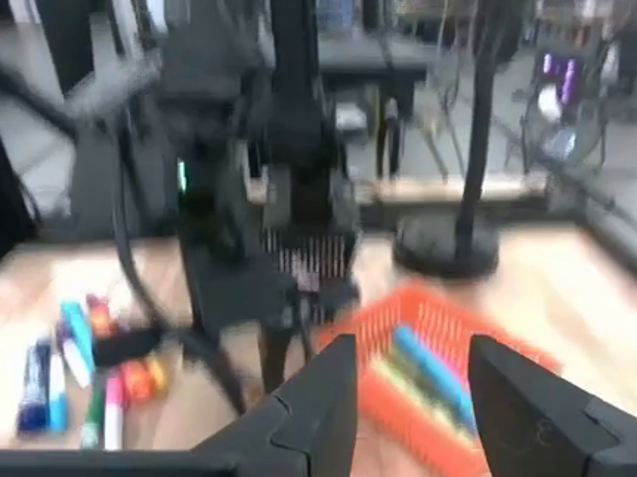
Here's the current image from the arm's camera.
The distance separating the orange bin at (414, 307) from the fingertips is 32.1 cm.
With the gripper as reference, the green-capped marker at (92, 427) sits to the left.
In my own camera frame, to point at the green-capped marker at (92, 427) I have to go down.
The axial distance from the jaws to the green-capped marker at (92, 427) is 18.7 cm.
